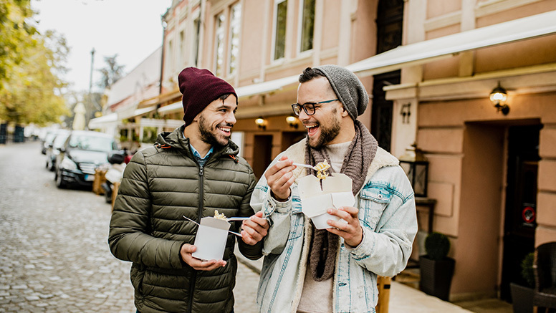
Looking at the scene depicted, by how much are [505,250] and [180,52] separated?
17.2 m

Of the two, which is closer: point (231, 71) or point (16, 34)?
point (16, 34)

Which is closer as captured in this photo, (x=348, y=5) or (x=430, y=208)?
(x=430, y=208)

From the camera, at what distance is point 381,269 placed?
5.93 feet

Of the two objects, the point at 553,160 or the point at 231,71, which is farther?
the point at 231,71

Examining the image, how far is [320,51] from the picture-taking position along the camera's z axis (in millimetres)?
9117

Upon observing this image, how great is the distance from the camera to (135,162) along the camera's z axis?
217 cm

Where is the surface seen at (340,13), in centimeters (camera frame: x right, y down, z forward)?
(123, -282, 855)

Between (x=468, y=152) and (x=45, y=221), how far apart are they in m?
7.98

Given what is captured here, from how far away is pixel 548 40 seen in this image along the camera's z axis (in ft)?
16.0

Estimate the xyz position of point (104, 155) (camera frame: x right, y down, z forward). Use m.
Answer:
(-5.45, -0.02, 13.66)

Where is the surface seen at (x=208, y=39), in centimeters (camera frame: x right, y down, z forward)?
(-253, -427, 1588)

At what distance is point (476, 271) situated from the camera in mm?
6094

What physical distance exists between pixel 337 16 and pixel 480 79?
157 inches

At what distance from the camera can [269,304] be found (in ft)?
6.43

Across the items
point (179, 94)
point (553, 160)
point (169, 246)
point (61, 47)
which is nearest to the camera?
point (169, 246)

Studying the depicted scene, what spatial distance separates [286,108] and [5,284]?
20.9 ft

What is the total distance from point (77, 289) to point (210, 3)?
510 inches

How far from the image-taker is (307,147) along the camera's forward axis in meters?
2.10

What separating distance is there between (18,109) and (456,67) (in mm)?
42854

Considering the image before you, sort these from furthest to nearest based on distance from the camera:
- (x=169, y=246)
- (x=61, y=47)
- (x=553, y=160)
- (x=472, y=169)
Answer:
(x=61, y=47), (x=472, y=169), (x=553, y=160), (x=169, y=246)

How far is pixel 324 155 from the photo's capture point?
80.5 inches

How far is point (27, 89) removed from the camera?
91.4ft
